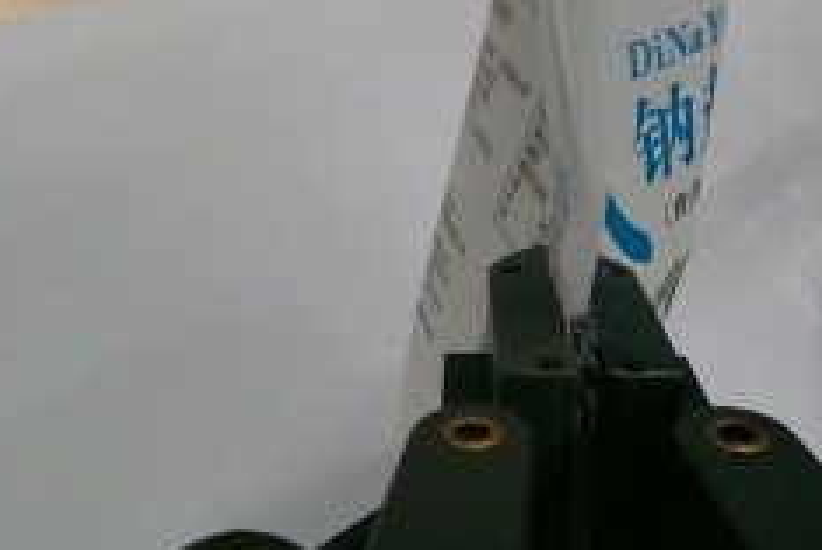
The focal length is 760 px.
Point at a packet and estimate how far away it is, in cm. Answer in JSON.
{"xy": [578, 155], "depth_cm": 9.8}
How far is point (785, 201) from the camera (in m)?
0.306
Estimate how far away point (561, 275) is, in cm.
10.1
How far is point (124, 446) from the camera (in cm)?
16.9
